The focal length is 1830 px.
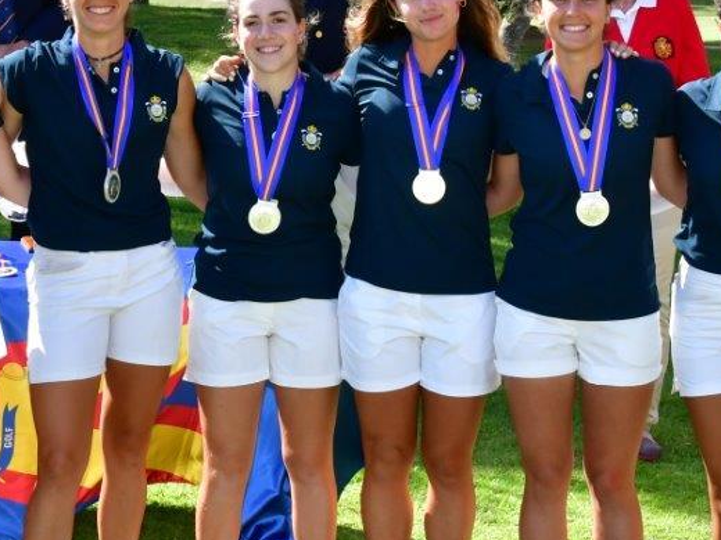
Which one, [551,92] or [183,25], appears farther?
[183,25]

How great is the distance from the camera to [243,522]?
6110 millimetres

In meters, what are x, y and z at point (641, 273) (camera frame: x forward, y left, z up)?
(4.65, -0.71, -0.01)

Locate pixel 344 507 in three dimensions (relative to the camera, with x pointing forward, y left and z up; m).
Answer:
(6.84, 0.06, -0.89)

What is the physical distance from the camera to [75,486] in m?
4.96

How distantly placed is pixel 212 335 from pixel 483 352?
0.72m

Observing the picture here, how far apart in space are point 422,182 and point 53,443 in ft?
4.02

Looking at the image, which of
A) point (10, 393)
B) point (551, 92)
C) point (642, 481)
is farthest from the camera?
point (642, 481)

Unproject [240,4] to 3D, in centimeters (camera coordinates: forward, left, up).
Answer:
(483, 32, 70)

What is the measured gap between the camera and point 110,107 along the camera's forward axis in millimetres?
4808

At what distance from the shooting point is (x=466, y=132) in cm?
470

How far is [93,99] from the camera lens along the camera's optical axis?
479 cm

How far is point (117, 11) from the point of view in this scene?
4814 millimetres

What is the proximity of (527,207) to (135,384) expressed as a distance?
116 cm

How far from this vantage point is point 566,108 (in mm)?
4624

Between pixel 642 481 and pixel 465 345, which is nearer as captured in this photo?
pixel 465 345

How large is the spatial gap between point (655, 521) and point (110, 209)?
275 centimetres

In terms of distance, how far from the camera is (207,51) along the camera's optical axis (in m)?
19.8

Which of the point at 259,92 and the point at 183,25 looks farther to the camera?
the point at 183,25

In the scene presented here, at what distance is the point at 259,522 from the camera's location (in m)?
6.11

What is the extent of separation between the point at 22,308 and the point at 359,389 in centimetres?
157

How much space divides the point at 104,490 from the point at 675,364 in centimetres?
160

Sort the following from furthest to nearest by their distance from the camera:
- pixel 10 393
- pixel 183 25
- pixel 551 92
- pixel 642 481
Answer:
pixel 183 25
pixel 642 481
pixel 10 393
pixel 551 92
